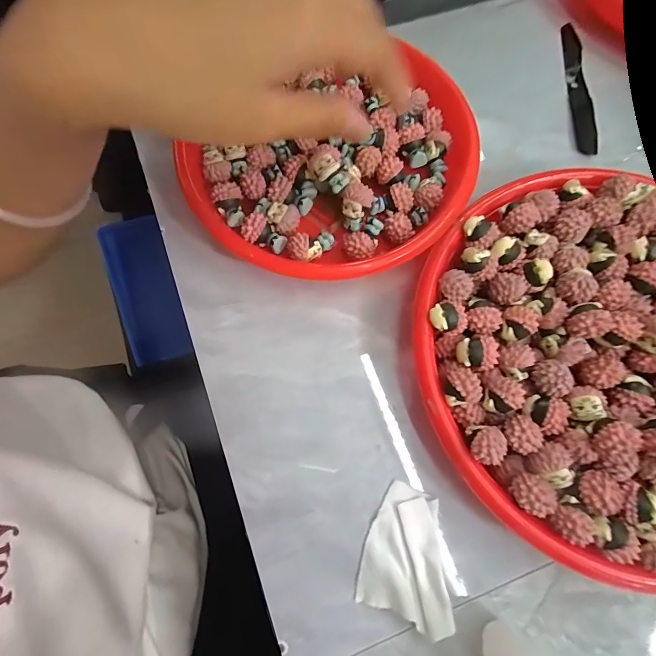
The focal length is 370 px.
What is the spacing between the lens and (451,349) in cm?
21.6

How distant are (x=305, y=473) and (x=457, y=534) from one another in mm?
92

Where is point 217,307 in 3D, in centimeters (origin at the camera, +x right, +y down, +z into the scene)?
(-7.2, -1.4, 24.1)

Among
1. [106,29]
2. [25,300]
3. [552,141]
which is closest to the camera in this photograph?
[106,29]

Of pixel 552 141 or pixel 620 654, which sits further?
pixel 552 141

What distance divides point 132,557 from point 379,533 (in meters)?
0.193

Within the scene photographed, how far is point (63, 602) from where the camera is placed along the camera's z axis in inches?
8.31

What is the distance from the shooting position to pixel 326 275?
22.0 centimetres

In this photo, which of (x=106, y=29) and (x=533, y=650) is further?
(x=533, y=650)

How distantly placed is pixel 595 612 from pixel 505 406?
0.391 feet

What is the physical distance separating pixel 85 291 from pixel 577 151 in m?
1.168

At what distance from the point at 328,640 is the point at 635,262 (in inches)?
10.82

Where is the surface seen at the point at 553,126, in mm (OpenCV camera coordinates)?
(176, -158, 288)

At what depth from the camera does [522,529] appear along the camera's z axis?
0.597 feet

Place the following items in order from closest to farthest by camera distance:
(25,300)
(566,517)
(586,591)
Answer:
(566,517) → (586,591) → (25,300)

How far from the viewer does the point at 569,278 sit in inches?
8.36

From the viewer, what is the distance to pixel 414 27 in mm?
313

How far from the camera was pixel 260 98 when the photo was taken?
0.141m

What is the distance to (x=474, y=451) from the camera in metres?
0.186

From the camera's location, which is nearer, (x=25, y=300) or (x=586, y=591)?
(x=586, y=591)

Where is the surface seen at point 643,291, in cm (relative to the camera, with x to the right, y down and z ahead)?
(18.6, -2.2, 21.8)

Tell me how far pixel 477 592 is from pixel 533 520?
52 mm

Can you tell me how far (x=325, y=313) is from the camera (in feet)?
0.793
